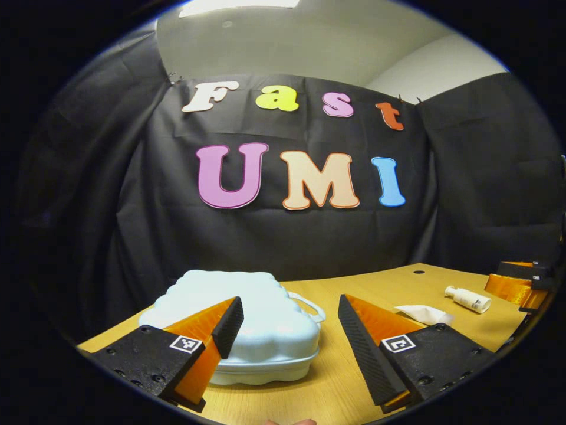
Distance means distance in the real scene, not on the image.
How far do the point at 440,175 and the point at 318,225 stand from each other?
32.71 inches

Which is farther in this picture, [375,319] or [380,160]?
[380,160]

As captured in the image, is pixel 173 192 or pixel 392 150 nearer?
pixel 173 192

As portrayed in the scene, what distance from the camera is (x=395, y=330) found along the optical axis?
0.072 meters

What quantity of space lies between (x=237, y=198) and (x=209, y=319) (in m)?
0.681

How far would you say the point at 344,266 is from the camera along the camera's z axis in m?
0.784

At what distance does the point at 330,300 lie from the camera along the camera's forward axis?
0.509 meters

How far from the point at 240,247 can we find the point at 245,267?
0.100 m

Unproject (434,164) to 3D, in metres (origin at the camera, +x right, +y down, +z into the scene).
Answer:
(0.914, -0.343, 0.842)

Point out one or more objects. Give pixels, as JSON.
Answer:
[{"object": "wooden table", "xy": [328, 378]}]

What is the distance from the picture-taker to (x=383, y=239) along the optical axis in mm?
810

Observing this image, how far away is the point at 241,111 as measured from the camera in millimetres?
785

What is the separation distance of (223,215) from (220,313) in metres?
0.677

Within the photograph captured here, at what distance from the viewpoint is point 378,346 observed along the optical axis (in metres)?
0.061

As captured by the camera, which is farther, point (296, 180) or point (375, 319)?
point (296, 180)

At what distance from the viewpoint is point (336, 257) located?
782 millimetres

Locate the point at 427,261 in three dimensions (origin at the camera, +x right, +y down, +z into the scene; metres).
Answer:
(0.839, 0.320, 0.832)

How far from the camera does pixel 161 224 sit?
713 mm
